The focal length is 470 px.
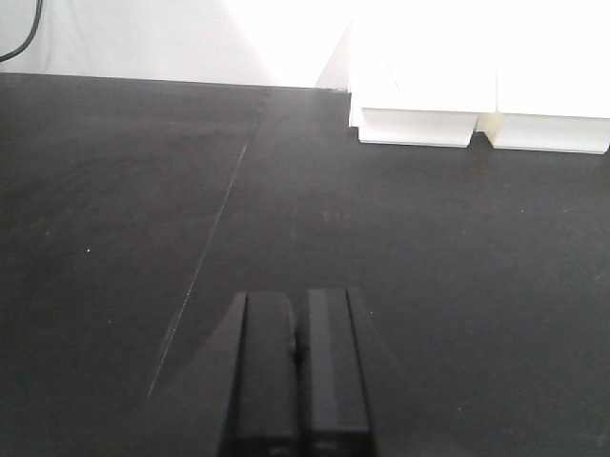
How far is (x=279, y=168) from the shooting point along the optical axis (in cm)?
51.3

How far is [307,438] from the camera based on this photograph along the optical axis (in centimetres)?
7.3

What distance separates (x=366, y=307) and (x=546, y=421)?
0.404ft

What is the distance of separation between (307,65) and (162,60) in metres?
0.232

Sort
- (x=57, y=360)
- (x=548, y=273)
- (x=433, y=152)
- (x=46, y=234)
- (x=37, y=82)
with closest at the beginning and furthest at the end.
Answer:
(x=57, y=360) < (x=548, y=273) < (x=46, y=234) < (x=433, y=152) < (x=37, y=82)

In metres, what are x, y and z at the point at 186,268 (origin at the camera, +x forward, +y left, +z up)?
(0.368, 0.085, -0.047)

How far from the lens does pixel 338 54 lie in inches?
28.74

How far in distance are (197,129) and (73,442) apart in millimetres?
417

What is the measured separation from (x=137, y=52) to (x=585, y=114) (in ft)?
2.061

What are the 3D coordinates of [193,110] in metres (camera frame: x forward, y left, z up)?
(0.657, 0.143, 0.134)

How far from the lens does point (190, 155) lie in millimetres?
538

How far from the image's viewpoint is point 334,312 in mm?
100

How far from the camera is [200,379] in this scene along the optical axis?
0.080 meters

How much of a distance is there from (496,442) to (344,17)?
604 mm

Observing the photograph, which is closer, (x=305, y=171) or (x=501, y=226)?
(x=501, y=226)

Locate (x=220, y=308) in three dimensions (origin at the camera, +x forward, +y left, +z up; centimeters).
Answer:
(33.2, 5.3, -7.1)

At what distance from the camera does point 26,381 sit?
0.279 m

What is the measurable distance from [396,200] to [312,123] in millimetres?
210

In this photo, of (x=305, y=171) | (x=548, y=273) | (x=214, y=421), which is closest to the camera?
(x=214, y=421)

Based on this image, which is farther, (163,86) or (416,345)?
(163,86)

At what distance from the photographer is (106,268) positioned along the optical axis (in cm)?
36.6

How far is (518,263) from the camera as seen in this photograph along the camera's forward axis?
0.382 m
